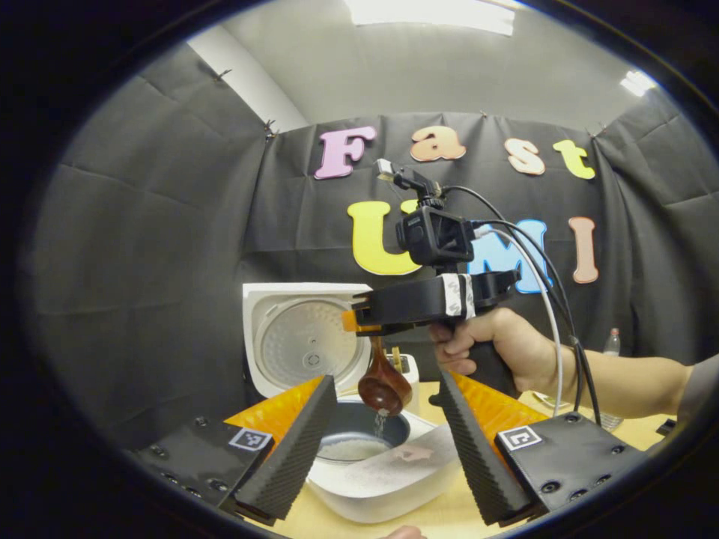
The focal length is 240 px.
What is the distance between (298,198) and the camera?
101.2 centimetres

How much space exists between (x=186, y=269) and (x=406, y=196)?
2.965 feet

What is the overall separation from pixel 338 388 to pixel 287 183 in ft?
3.288

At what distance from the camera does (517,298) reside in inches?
29.79

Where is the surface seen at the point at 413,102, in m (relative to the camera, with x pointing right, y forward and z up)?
(0.490, 1.841, 1.965)

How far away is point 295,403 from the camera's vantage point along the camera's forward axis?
0.109 metres

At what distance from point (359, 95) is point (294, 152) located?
1598 mm

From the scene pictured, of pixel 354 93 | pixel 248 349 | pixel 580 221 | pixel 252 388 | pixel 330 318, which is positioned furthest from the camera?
pixel 354 93

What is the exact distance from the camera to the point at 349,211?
0.949 m

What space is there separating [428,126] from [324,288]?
3.460 ft

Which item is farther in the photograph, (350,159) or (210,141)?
(350,159)

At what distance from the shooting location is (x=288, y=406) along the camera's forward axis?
0.104 metres

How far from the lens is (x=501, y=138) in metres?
0.819

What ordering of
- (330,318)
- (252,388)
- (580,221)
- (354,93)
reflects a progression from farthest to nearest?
1. (354,93)
2. (252,388)
3. (580,221)
4. (330,318)

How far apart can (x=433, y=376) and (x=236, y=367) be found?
2.745 ft

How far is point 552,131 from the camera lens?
0.724 m

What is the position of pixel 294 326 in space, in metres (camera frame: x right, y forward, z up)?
(-0.110, 0.381, -0.106)

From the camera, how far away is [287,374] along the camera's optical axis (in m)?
0.385

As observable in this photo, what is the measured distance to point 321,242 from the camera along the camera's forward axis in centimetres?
95.5

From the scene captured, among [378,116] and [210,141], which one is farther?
[378,116]

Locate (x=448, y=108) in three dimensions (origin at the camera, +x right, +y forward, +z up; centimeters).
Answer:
(84.7, 181.0, 190.0)

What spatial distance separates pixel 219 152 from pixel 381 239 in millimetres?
849

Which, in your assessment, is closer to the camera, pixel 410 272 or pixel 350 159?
pixel 410 272
